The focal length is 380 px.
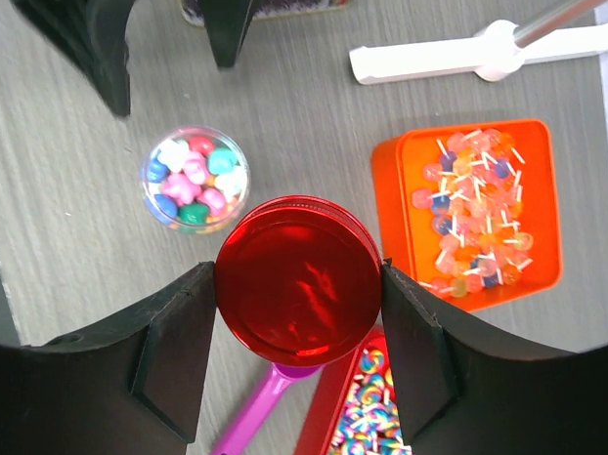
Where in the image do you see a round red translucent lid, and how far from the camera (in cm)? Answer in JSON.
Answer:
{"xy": [298, 313], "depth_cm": 13.9}

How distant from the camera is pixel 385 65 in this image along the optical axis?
0.38 m

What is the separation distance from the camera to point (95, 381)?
6.1 cm

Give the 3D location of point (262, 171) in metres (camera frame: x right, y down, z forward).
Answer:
(-0.040, -0.054, 0.367)

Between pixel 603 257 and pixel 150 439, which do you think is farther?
pixel 603 257

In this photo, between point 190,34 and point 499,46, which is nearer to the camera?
point 190,34

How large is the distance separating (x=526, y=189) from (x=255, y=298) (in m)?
0.41

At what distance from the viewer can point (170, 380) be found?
0.311 ft

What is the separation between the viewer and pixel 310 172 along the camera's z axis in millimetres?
382

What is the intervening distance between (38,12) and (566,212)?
56.5cm

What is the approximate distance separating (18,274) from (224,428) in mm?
227

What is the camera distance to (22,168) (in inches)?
12.16

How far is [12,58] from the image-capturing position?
11.98 inches

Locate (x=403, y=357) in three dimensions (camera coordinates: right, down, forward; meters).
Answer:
(0.030, 0.040, 0.115)

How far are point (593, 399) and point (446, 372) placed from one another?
38 mm

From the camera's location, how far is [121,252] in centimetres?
33.3

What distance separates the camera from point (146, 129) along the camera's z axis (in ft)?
1.10

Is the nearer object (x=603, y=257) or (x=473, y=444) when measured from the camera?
(x=473, y=444)
